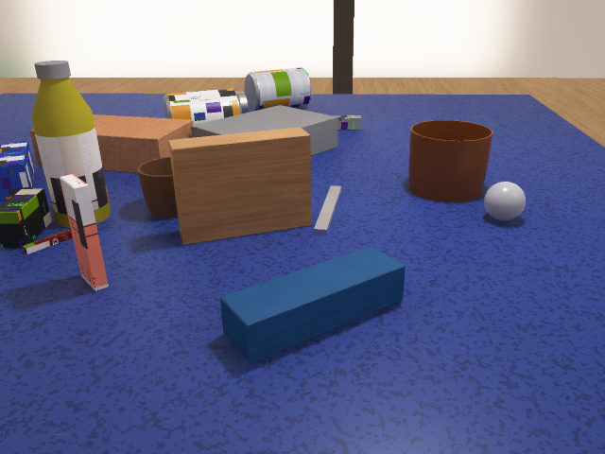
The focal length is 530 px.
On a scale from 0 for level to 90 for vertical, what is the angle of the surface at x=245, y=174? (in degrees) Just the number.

90

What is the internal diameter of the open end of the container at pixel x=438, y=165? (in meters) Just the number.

0.087

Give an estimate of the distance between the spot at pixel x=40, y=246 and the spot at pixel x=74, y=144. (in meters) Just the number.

0.103

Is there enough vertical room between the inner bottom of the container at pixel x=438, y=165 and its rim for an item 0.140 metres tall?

No

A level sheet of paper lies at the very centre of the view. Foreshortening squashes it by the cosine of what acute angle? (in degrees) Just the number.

65

